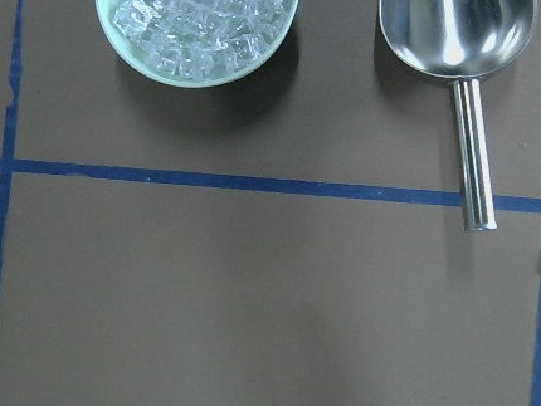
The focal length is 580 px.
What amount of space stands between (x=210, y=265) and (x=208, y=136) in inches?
3.72

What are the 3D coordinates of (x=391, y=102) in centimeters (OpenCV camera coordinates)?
(8.6, -7.1, 40.5)

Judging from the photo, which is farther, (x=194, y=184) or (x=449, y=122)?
(x=194, y=184)

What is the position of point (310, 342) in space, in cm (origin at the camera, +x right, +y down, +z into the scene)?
(2.8, 9.9, 41.6)

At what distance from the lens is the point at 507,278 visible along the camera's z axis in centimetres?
39.4

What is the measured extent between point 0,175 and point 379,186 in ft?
0.94

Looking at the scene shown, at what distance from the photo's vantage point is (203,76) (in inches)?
15.19

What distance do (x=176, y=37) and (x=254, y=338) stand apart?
0.22 m

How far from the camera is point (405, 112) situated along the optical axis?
40.4 cm

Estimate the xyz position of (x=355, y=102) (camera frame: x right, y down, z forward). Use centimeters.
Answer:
(6.0, -7.2, 40.9)

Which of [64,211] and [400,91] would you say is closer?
[400,91]

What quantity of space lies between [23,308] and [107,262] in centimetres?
7.5

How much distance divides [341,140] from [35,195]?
23.4 cm

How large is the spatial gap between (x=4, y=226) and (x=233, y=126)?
19.2cm

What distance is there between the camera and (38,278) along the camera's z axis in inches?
17.65

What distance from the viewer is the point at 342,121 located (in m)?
0.41

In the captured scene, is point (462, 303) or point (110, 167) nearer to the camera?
point (462, 303)

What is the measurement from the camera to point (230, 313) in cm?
42.5

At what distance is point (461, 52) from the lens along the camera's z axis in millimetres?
373

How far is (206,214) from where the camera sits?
427mm

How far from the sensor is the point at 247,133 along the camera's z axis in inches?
16.62
